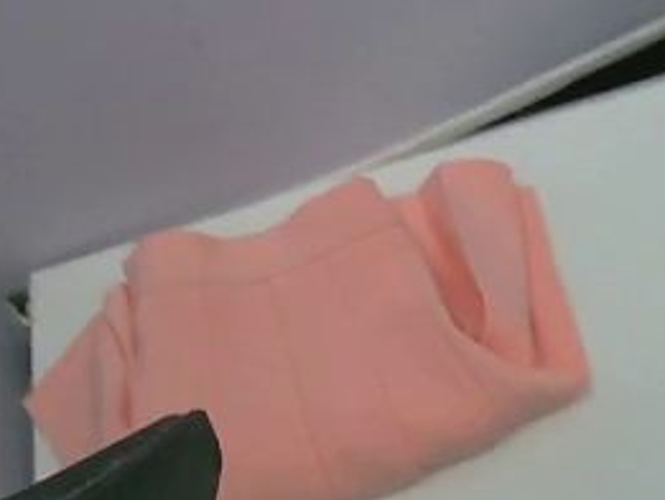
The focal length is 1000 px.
Q: How far is the spot at pixel (457, 14) from me, looking through this camera?
A: 67.5 centimetres
Q: Work out how far the spot at pixel (138, 299) is from the spot at pixel (513, 100).
A: 30.4 centimetres
Q: Camera distance of the spot at pixel (388, 159)?
A: 74.1 centimetres
Q: what is distance between the spot at pixel (388, 159) and the spot at pixel (24, 302)
A: 28.9 centimetres
Q: What's the distance to the spot at pixel (449, 338) from the camera position?
A: 57.0 centimetres
Q: What is the distance between the camera and the spot at pixel (24, 302)?
A: 78.5 centimetres
Q: Estimate the distance from the camera to the spot at pixel (138, 299).
A: 62.1 centimetres
Q: Depth of the spot at pixel (513, 100) minus depth of the spot at pixel (510, 404)?
A: 17.5 centimetres
